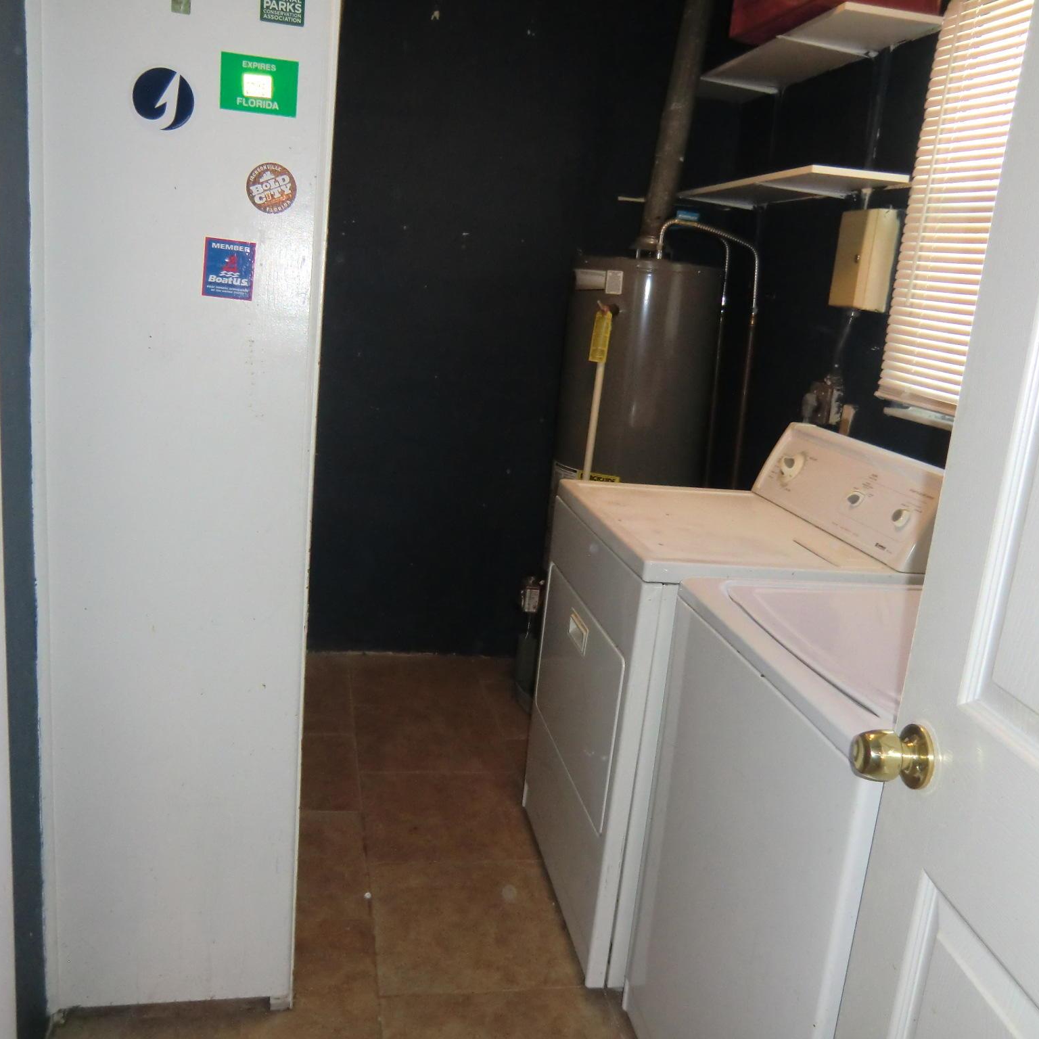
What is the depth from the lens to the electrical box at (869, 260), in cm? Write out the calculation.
Opposite edges: (876, 208), (860, 311)
Physical size across the view: about 27.6 cm
Size in the image = sqrt((876 - 860)^2 + (311 - 208)^2) = 104 px
Focal length: about 960 px
Depth = focal length * physical size / size in the image = 960 * 27.6 / 104 = 254.8 cm
